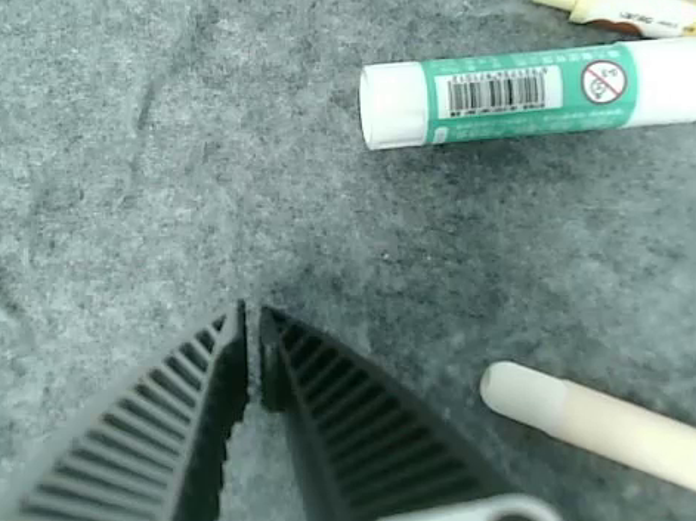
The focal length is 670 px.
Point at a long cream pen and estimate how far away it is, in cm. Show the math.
Pixel: (584, 418)
Endpoints: (623, 462), (643, 410)
Span in the image = sqrt((643 - 623)^2 + (462 - 410)^2) = 56 px
True span: about 1.2 cm
Distance from the camera = focal length * true span / span in the image = 670 * 1.2 / 56 = 14.4 cm
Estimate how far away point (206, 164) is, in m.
0.17
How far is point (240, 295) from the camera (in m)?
0.16
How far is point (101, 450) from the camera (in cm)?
8.8
